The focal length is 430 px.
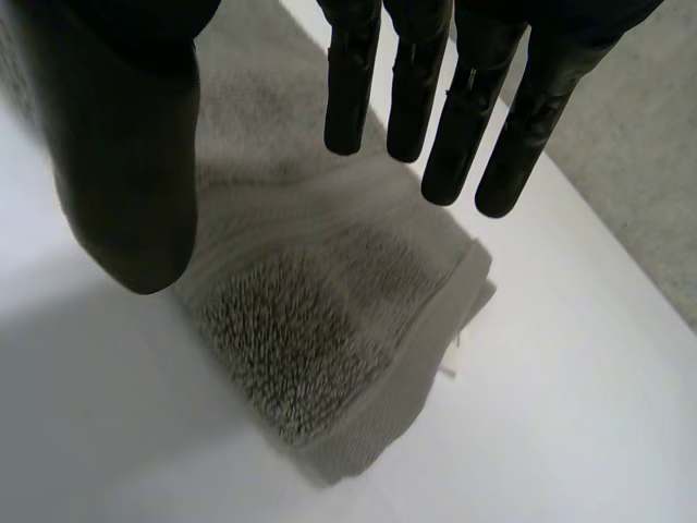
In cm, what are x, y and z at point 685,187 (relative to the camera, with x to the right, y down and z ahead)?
(41.3, -8.5, 51.4)

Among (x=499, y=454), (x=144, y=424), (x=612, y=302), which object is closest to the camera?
(x=144, y=424)

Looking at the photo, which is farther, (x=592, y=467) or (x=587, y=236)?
(x=587, y=236)

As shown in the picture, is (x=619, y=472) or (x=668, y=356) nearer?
(x=619, y=472)

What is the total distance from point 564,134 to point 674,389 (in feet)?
1.109

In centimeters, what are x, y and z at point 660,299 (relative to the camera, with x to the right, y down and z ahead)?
(40.6, 5.3, 54.5)

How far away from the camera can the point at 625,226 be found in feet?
1.848

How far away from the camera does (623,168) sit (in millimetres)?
546

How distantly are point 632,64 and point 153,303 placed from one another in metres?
0.599

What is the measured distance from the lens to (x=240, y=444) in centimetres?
14.9

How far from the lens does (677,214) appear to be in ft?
1.728

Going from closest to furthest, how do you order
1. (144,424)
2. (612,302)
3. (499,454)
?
(144,424), (499,454), (612,302)

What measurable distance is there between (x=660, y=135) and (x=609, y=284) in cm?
21.2

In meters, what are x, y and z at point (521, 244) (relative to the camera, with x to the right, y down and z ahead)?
(0.153, -0.012, 0.372)

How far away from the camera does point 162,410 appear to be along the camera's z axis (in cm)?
14.1

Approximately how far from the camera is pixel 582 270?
0.424 m

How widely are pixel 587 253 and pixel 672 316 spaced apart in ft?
0.600

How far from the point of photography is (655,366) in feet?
1.326

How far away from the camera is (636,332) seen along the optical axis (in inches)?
16.65

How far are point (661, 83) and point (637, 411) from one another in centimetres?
39.3

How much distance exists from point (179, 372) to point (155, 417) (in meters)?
0.017

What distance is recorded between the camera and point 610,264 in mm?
494
